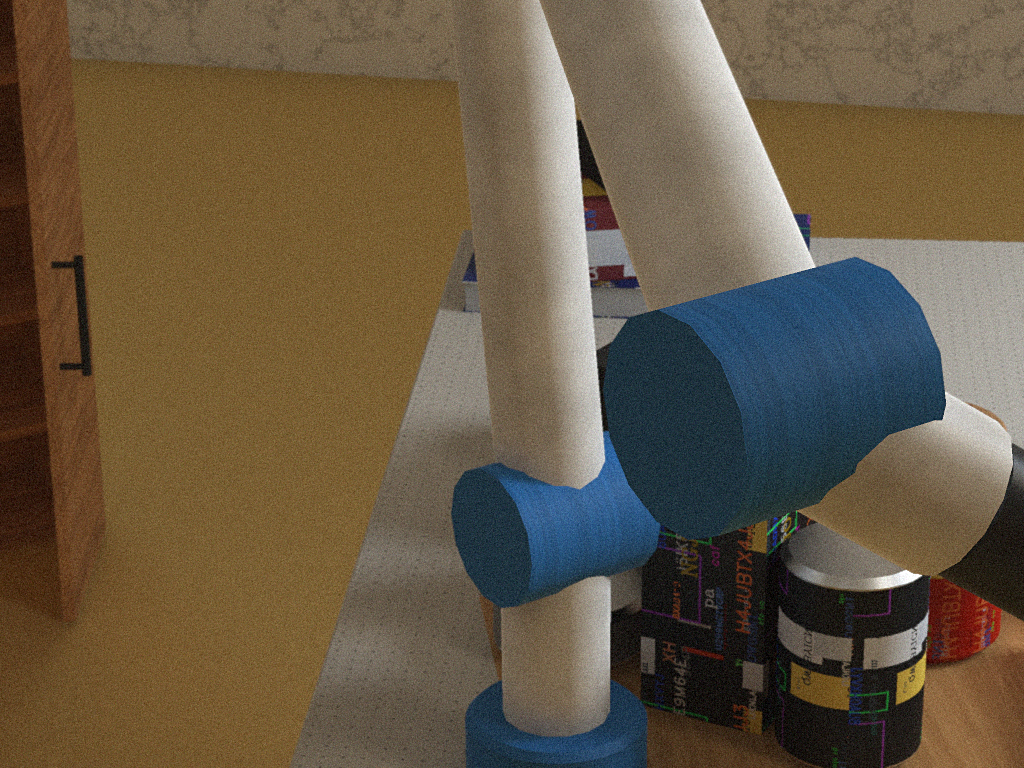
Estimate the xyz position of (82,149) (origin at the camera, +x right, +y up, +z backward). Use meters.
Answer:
(-0.751, 0.410, -4.876)

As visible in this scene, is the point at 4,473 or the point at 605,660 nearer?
the point at 605,660

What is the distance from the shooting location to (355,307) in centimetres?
416.8

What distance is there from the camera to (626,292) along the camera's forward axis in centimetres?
195.0

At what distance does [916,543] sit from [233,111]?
4.321 m

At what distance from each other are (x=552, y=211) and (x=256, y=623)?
2030 mm

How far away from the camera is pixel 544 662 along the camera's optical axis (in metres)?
1.342

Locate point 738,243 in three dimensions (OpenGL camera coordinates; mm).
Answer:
(68, 42, -842)

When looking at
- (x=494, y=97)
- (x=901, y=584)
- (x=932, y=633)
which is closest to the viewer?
(x=494, y=97)

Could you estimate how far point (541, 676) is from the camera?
1345mm

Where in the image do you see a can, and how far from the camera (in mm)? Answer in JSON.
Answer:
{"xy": [848, 654], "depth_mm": 1357}

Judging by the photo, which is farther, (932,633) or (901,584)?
(932,633)

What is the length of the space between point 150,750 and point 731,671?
5.448 ft

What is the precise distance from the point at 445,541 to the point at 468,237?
0.519 meters

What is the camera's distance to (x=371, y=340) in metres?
4.047

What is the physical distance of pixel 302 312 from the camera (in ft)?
13.620

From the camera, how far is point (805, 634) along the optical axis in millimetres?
1364

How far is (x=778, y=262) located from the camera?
837 millimetres
